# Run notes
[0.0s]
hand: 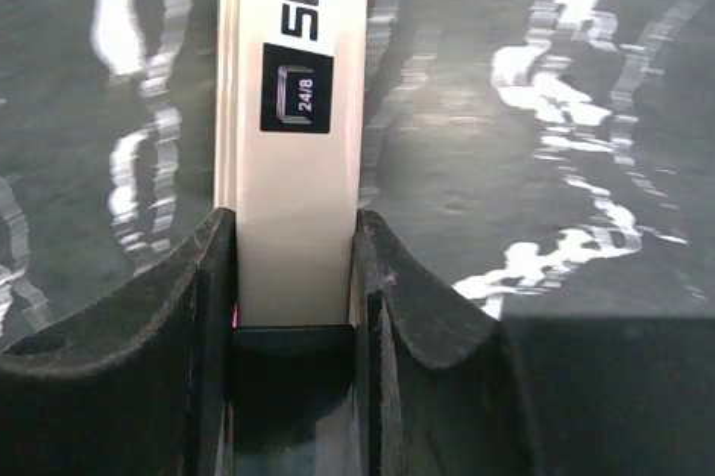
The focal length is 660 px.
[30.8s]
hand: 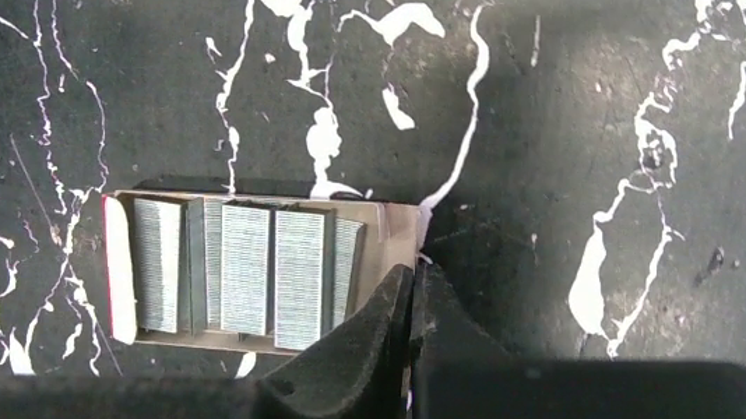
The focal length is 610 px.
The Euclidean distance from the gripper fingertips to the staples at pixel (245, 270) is 4.2 centimeters.
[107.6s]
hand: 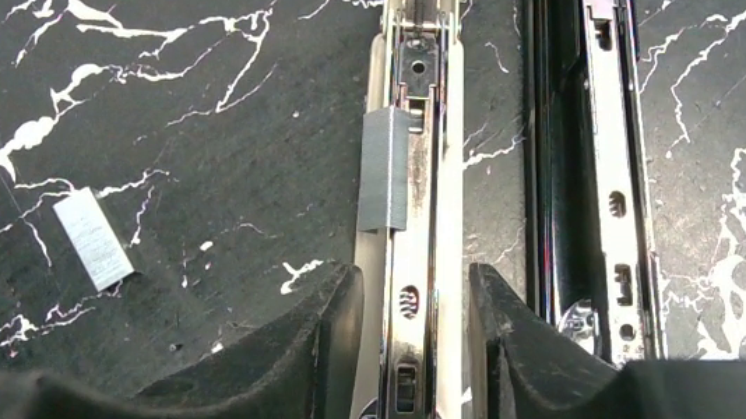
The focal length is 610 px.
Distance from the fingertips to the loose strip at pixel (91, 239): 10.9 centimeters.
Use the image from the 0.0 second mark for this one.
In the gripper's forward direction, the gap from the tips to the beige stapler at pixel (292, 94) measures 1.0 centimeters.
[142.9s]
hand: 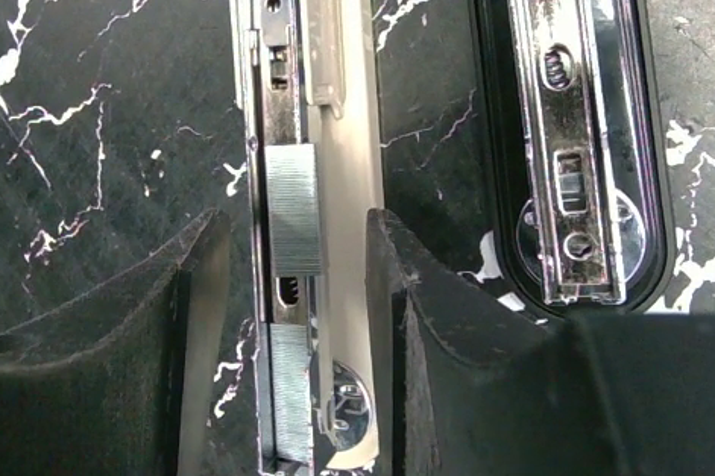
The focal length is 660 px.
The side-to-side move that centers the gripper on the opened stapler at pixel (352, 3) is 1.5 centimeters right.
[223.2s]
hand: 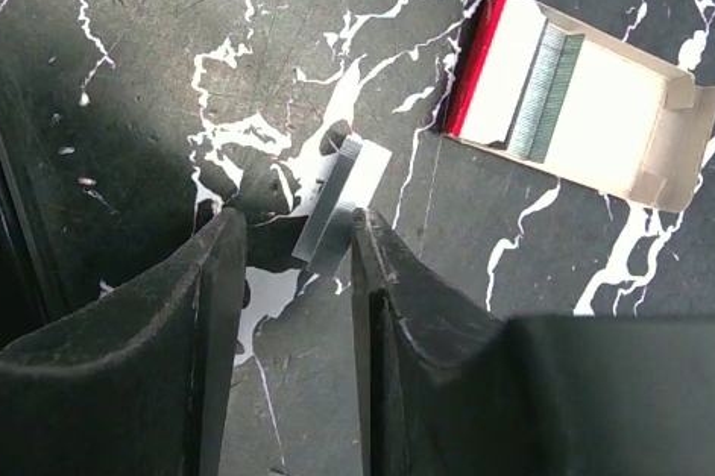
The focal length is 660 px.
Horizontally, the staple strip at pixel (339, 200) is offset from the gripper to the right.
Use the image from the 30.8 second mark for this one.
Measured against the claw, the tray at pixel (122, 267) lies left.
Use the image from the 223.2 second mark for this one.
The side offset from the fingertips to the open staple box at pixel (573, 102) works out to 7.4 centimeters right.
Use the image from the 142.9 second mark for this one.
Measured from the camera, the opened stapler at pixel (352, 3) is 17.1 centimeters away.
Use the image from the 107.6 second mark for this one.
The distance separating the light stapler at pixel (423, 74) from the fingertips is 7.0 centimeters.
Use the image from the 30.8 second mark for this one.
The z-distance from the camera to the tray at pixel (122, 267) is 15.3 centimeters.
